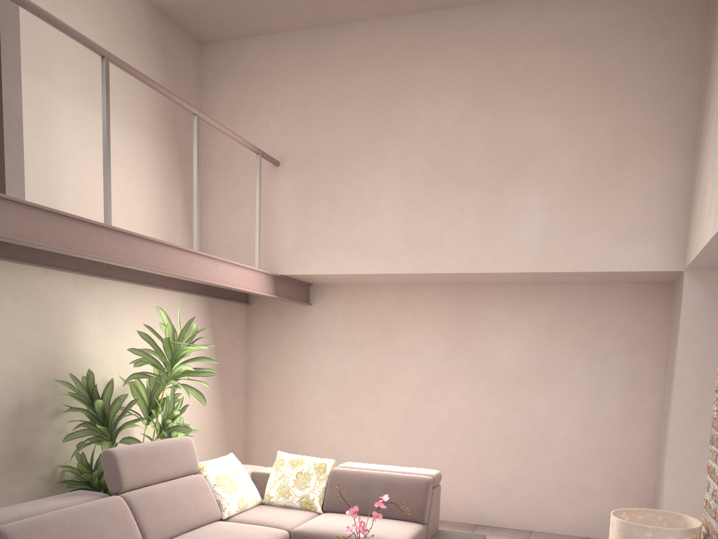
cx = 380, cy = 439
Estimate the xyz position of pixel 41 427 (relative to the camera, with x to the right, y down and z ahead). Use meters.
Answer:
(-2.27, -0.08, 4.24)

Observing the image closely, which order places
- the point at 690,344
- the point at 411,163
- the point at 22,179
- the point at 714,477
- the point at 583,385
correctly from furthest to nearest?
the point at 583,385, the point at 411,163, the point at 690,344, the point at 22,179, the point at 714,477

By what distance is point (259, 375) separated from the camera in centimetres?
662

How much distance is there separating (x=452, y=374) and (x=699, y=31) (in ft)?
10.2

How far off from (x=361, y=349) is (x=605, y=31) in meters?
3.20

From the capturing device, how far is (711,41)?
4.10 metres

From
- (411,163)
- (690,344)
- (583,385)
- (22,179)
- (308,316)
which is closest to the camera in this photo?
(22,179)

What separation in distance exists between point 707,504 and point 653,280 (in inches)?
113

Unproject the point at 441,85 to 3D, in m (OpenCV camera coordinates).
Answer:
(0.48, -2.81, 5.05)

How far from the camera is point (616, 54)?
15.2 ft

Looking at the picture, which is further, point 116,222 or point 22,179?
point 116,222

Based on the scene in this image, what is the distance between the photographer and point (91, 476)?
4.33 m

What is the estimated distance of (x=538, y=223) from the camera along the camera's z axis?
16.2 ft

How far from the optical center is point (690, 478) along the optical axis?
469 centimetres

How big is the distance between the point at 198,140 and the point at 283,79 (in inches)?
58.4

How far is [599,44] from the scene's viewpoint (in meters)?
4.66

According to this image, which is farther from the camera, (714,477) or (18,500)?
(18,500)

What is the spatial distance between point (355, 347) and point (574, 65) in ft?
9.66

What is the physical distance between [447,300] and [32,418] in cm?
357

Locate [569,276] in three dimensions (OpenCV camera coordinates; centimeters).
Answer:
(152, -131, 511)

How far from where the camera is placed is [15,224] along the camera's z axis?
3149 millimetres

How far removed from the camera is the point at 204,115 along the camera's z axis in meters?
4.50
